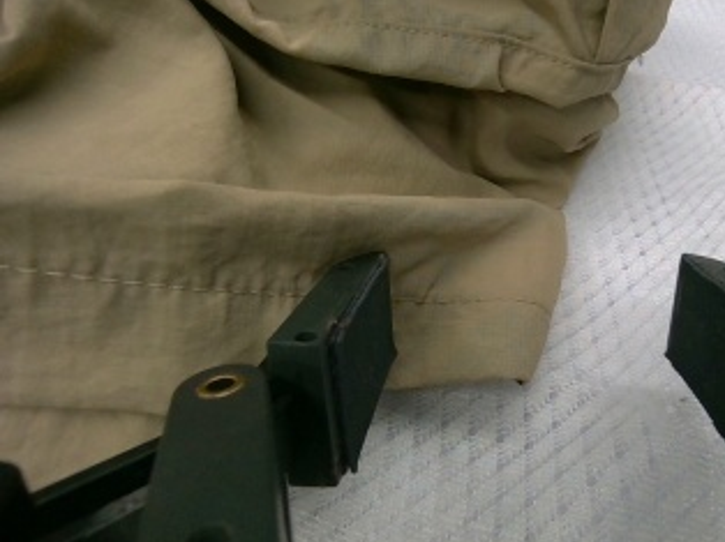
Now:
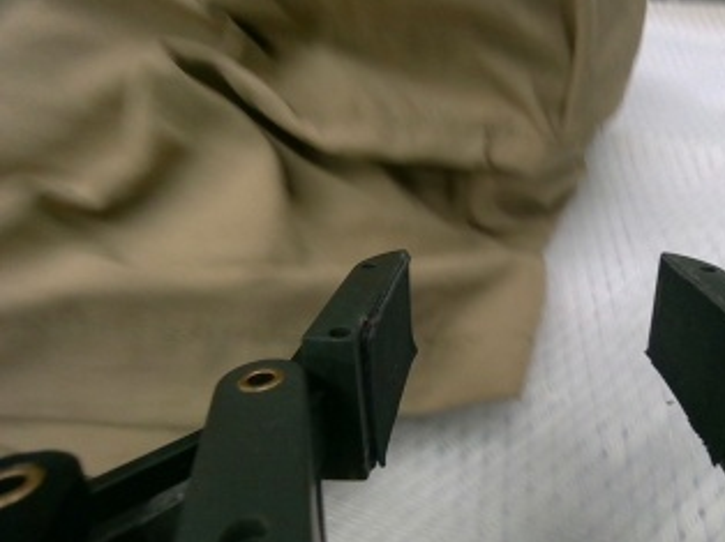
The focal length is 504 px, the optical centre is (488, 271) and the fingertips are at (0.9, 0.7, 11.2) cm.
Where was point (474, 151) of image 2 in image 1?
[484, 66]
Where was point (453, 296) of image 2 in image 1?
[452, 248]
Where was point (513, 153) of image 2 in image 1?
[534, 71]
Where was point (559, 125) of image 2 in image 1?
[595, 40]
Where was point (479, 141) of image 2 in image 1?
[491, 54]
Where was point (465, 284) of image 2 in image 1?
[466, 236]
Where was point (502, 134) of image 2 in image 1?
[521, 47]
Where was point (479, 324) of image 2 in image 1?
[482, 286]
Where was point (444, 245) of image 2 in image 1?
[442, 186]
